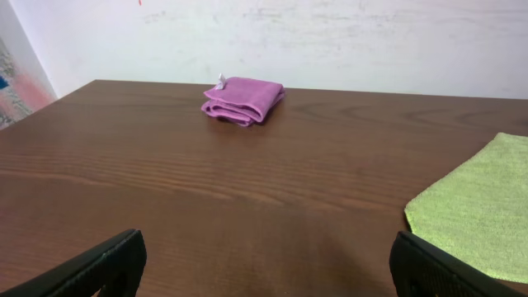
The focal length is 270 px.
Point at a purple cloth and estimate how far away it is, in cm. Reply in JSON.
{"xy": [241, 103], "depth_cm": 45.1}
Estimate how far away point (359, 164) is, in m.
0.380
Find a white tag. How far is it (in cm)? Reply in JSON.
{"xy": [220, 86], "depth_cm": 50.0}
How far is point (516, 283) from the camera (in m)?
0.239
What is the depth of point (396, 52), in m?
0.557
